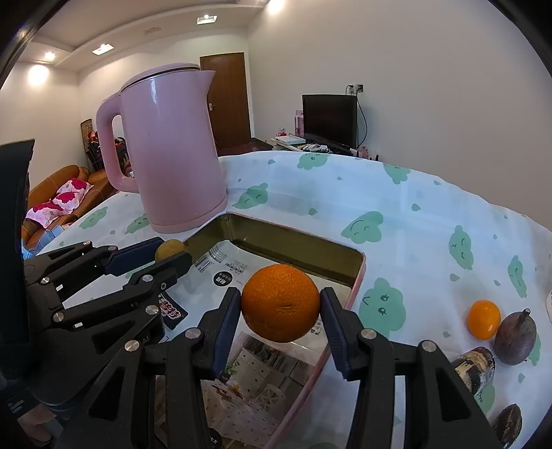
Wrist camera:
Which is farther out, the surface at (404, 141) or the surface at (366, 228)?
the surface at (404, 141)

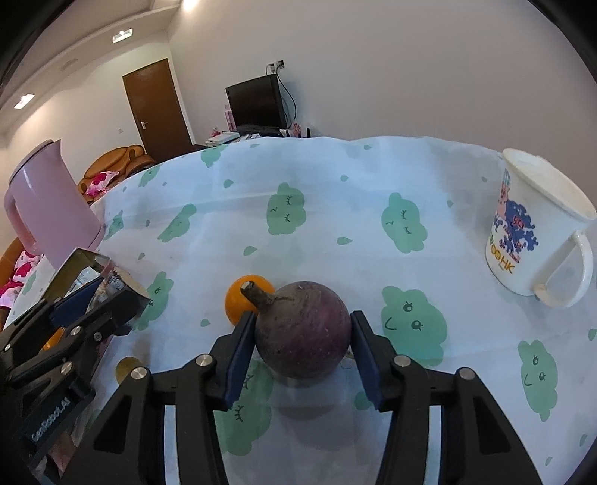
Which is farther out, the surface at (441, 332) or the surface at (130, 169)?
the surface at (130, 169)

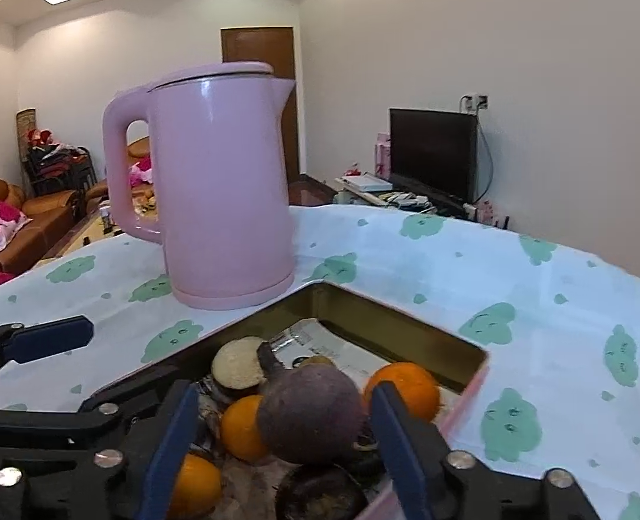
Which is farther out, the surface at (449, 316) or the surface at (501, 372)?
the surface at (449, 316)

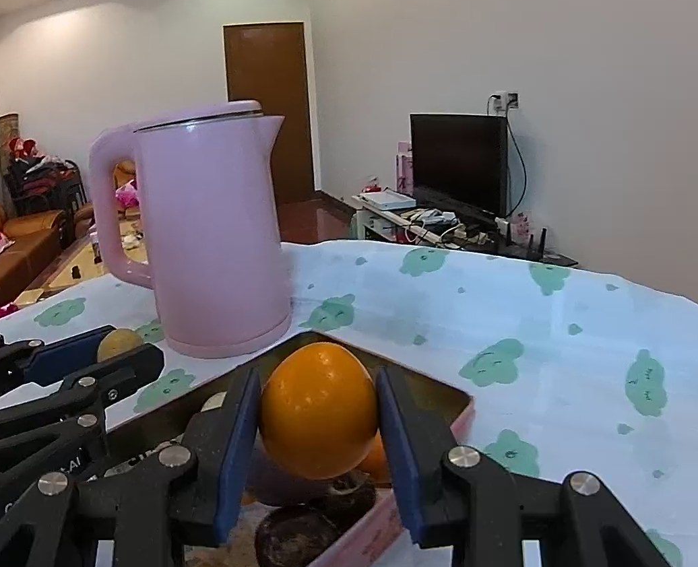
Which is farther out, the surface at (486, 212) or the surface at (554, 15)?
the surface at (486, 212)

